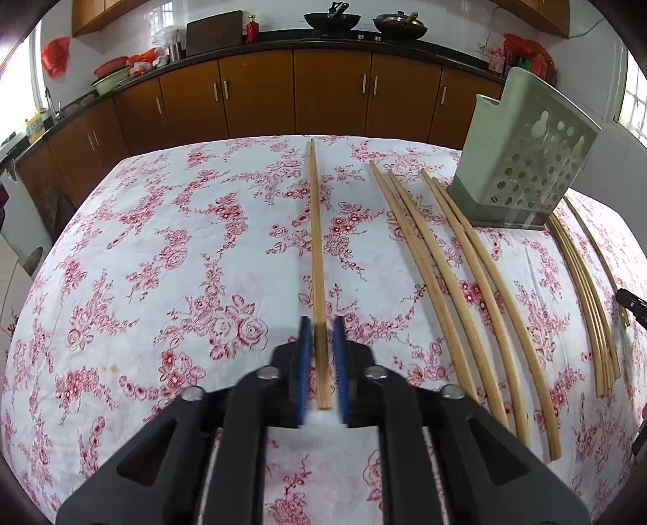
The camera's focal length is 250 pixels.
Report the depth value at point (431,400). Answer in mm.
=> It's 70 mm away.
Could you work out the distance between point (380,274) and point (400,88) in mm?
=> Looks like 1296 mm.
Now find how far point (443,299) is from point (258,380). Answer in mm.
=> It's about 117 mm.
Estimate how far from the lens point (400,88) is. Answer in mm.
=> Around 1011 mm.
